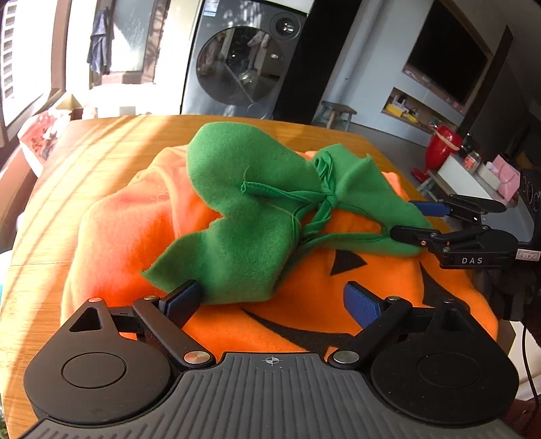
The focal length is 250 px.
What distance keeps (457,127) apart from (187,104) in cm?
321.3

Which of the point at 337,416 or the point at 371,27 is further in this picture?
the point at 371,27

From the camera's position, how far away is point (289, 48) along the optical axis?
53.37 inches

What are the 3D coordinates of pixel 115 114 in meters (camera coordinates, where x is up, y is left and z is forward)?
(0.725, 1.092, 1.397)

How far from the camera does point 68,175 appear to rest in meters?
0.229

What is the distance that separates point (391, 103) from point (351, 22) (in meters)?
1.130

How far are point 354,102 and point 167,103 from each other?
1.593 metres

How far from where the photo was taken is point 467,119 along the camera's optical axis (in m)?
2.404

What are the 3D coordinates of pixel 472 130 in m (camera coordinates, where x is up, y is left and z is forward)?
(1.174, -2.622, 2.407)

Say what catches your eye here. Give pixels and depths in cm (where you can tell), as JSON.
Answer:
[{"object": "washing machine", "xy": [243, 61], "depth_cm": 135.9}, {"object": "knot", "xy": [326, 199]}, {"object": "wooden table", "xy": [85, 145], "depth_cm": 27.2}, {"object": "red appliance", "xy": [443, 149], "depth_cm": 155.6}, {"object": "orange fleece pumpkin costume", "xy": [135, 243]}, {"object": "stool", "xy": [335, 113], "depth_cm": 187.1}]

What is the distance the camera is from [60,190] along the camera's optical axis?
0.695ft

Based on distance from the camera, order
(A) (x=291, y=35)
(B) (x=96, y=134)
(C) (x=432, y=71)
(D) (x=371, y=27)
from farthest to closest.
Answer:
(C) (x=432, y=71) → (D) (x=371, y=27) → (A) (x=291, y=35) → (B) (x=96, y=134)

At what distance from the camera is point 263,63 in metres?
1.403

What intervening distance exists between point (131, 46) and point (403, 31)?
2202 mm

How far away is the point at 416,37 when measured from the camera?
5.320 ft

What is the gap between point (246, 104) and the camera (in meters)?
1.610

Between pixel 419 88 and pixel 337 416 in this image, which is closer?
pixel 337 416

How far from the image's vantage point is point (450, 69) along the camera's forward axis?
6.278 ft
